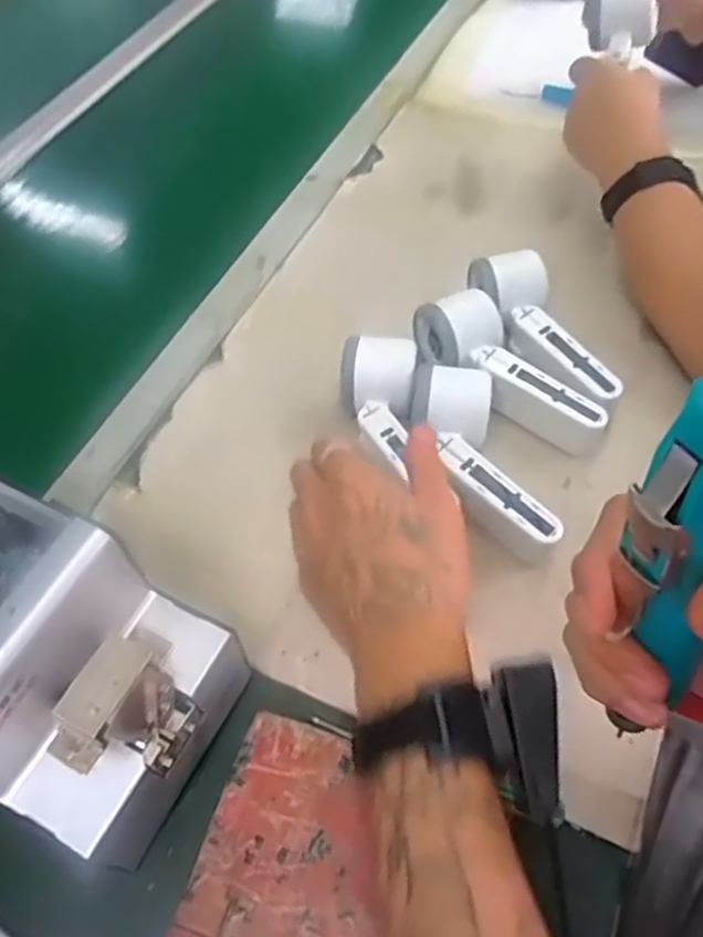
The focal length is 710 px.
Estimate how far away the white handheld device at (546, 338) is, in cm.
54.9
